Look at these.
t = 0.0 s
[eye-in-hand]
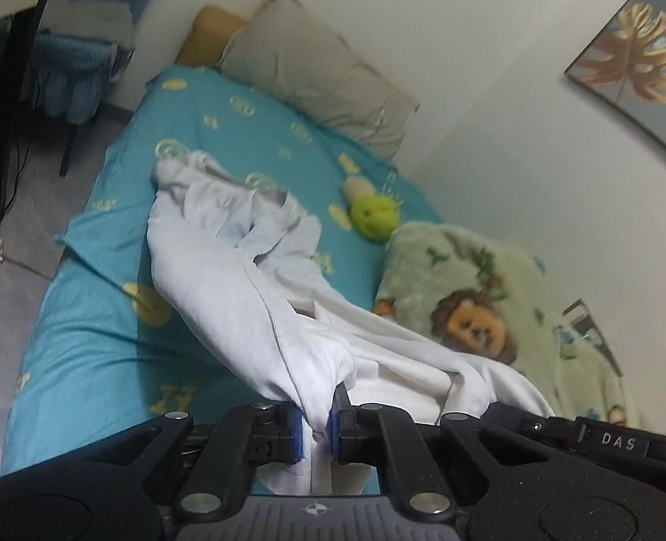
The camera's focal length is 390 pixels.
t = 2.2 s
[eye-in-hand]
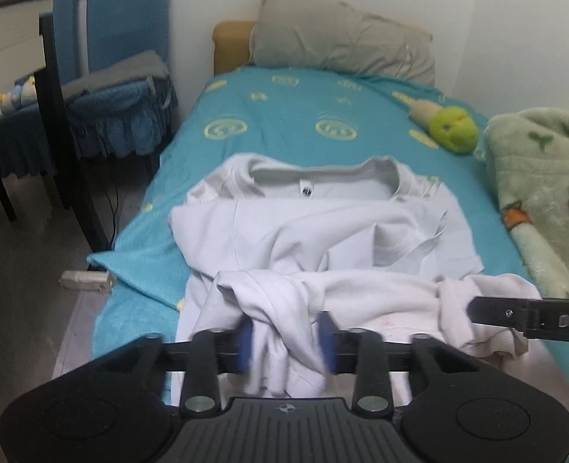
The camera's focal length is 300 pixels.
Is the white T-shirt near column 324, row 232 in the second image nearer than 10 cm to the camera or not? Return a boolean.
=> False
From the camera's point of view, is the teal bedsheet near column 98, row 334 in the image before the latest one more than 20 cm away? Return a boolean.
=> True
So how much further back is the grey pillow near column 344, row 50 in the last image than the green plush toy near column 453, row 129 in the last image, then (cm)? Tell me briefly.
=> By about 30.8 cm.
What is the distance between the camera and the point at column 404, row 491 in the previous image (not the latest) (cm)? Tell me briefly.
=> Estimated at 6.0 cm.
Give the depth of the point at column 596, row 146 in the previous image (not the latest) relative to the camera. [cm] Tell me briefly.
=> Roughly 97.4 cm from the viewpoint.
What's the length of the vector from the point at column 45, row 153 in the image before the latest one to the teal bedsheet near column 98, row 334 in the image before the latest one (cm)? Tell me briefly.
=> That's roughly 97.0 cm.
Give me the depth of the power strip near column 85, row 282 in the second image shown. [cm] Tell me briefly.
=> I'd say 63.8 cm.
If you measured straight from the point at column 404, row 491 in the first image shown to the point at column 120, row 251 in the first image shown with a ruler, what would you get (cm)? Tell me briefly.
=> Close to 48.9 cm.
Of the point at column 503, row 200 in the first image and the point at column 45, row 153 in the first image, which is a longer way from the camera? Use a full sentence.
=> The point at column 503, row 200 in the first image is farther.
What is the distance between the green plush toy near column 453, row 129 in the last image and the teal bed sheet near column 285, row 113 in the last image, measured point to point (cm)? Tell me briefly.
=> About 35.2 cm, straight-line.
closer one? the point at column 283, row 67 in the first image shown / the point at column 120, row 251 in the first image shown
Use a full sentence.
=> It looks like the point at column 120, row 251 in the first image shown is nearer.
